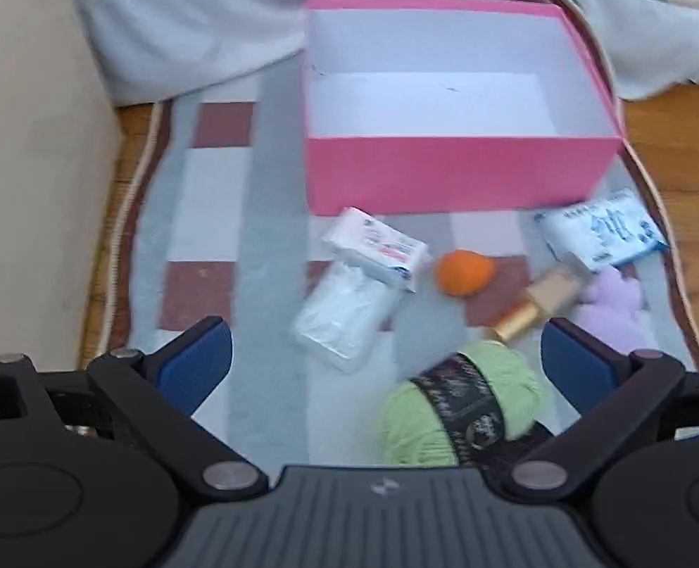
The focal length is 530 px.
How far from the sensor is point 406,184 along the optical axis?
1.481ft

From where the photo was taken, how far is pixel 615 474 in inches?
2.39

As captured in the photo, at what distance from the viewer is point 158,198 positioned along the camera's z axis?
19.51 inches

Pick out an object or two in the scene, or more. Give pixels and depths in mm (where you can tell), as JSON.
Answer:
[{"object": "black paper band", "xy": [458, 403]}, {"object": "striped woven rug", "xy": [272, 217], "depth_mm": 488}]

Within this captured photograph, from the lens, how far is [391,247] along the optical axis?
45.4cm

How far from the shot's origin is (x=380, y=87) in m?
0.57

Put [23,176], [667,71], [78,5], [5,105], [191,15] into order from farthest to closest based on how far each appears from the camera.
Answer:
[667,71], [191,15], [78,5], [23,176], [5,105]

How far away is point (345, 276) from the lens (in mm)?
436

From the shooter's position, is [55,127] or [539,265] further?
[539,265]

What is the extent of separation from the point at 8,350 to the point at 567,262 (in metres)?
0.45

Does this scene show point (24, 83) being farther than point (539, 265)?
No

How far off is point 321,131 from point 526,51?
0.853 ft

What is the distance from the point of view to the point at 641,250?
459mm

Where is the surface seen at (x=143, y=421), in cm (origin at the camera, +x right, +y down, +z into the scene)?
(-3.2, 2.2, 7.6)

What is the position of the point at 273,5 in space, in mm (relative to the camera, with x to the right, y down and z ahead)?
(-91, -312, 534)

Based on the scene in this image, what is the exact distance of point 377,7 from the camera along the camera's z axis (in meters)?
0.49

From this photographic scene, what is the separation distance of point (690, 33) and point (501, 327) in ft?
1.42

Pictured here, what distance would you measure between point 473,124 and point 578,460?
53.3 centimetres
